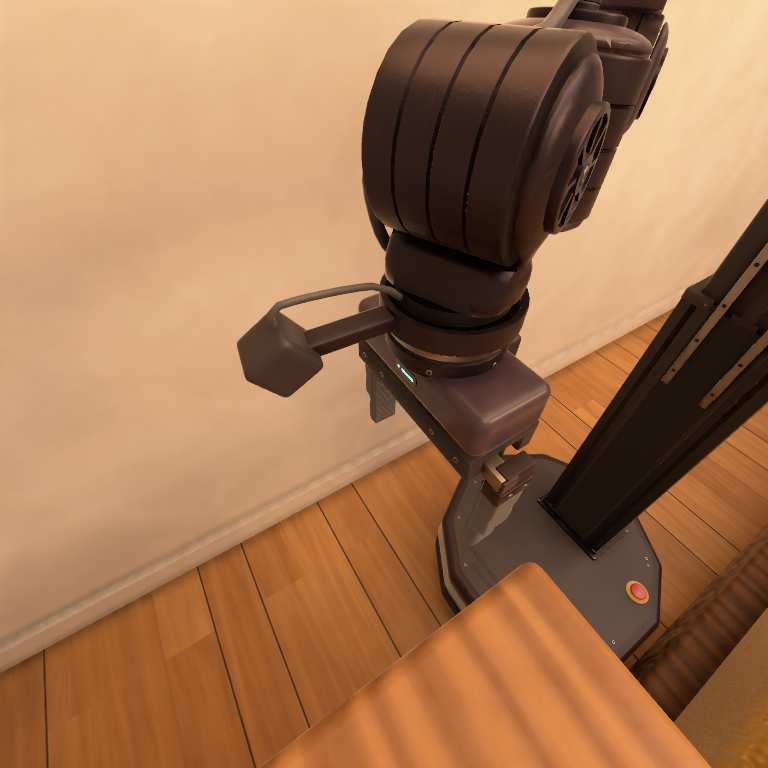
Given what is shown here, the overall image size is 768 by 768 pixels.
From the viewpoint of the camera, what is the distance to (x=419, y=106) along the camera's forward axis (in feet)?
0.38

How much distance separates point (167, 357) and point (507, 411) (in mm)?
698

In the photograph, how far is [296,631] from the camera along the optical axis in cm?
104.8

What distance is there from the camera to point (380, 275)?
0.85 metres

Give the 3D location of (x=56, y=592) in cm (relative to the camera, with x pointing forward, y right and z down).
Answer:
(94.0, -78.9, 50.3)

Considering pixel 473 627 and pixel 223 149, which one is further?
pixel 223 149

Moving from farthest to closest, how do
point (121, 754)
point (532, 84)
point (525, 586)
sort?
1. point (121, 754)
2. point (525, 586)
3. point (532, 84)

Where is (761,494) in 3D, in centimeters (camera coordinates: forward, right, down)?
(133.9, 129.6, 37.9)

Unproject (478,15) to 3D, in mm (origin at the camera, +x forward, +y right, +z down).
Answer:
(620, 150, -586)

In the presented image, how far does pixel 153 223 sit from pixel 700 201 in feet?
6.06

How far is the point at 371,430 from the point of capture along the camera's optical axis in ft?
4.10

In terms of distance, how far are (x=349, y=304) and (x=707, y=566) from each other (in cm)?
131.6

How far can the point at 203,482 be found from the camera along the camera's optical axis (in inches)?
38.34

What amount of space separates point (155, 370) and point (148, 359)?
0.03m

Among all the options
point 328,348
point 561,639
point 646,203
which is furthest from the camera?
point 646,203

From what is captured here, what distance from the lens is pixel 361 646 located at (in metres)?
1.03

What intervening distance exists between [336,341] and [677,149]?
1.52 meters

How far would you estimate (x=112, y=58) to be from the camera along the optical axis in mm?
438

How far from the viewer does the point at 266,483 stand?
3.684ft

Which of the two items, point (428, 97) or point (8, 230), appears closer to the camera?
point (428, 97)

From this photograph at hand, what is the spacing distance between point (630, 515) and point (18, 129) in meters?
1.12

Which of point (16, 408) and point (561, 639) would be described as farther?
point (16, 408)

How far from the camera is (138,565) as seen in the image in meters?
1.04
